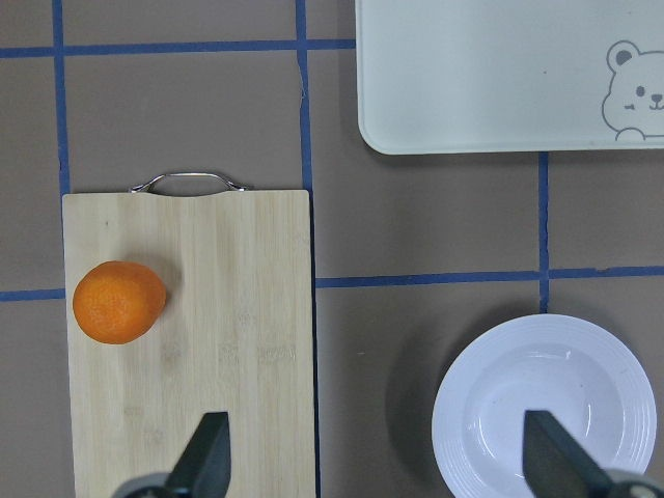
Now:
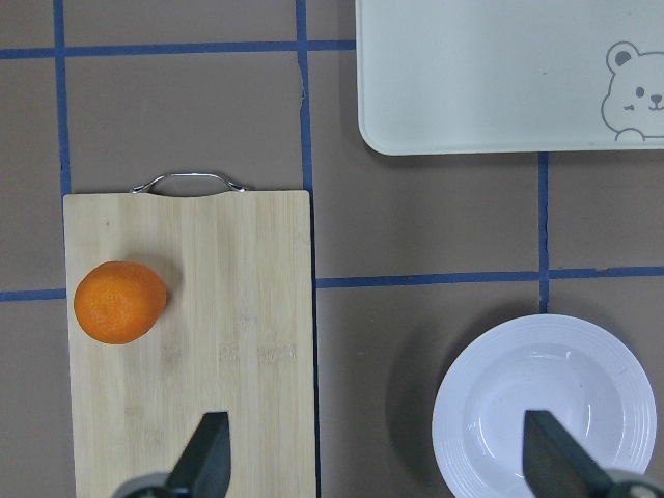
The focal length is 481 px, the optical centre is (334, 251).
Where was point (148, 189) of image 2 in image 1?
[147, 188]
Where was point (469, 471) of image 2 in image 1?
[469, 471]
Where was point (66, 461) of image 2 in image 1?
[66, 461]
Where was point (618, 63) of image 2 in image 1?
[619, 63]
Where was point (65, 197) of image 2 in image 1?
[65, 197]
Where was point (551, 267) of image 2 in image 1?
[551, 266]
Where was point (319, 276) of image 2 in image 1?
[318, 276]
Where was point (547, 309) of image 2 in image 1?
[547, 309]
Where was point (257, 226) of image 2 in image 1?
[257, 226]
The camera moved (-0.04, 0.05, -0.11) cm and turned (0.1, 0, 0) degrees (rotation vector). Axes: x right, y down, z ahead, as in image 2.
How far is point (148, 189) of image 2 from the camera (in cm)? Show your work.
Match in image 1: (147, 188)
Lens distortion: small
Without the rotation = (147, 188) rotated by (-0.1, 0, 0) degrees = (147, 189)
Parallax in x = 147 − 148 = -1 px, too small to triangulate
Depth by eye ≈ 48.6 cm
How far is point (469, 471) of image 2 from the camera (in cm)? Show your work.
Match in image 1: (469, 471)
Lens distortion: small
Without the rotation = (469, 471) rotated by (-0.1, 0, 0) degrees = (469, 472)
Parallax in y = 472 − 471 = 1 px, too small to triangulate
Depth by eye ≈ 48.0 cm
